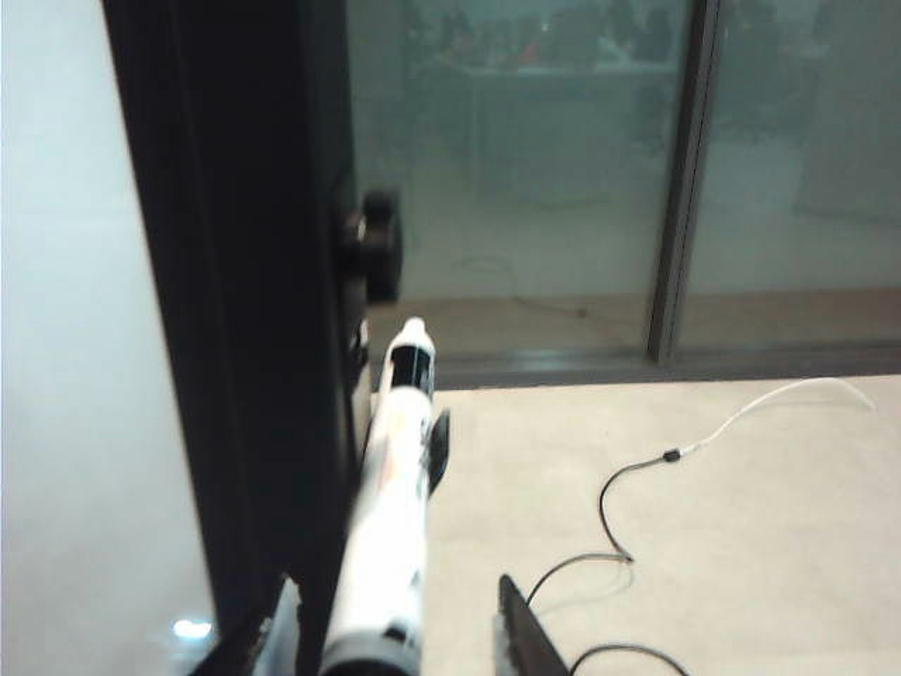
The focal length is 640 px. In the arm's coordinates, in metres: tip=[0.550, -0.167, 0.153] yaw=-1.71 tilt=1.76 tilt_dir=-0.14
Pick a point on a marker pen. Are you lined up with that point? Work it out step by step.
Marker pen: pixel (392, 480)
Where the gripper would land if lowered vertically: (400, 620)
Error right in the image: about -0.005 m
Error up in the image: about 0.034 m
Image right, in the arm's axes = (cos(yaw), sin(yaw)) = (cos(-1.71), sin(-1.71)) = (-0.139, -0.990)
Image up, in the arm's axes = (-sin(yaw), cos(yaw)) = (0.990, -0.139)
Move = error right * image right + error up * image up = -0.005 * (-0.139, -0.990) + 0.034 * (0.990, -0.139) = (0.034, 0.000) m
Target = tip + move = (0.550, -0.167) + (0.034, 0.000) = (0.584, -0.167) m
Distance to move = sqrt(0.034^2 + 0.000^2) = 0.034 m
Lined up (within 0.02 m)? 0.034 >= 0.02, so no
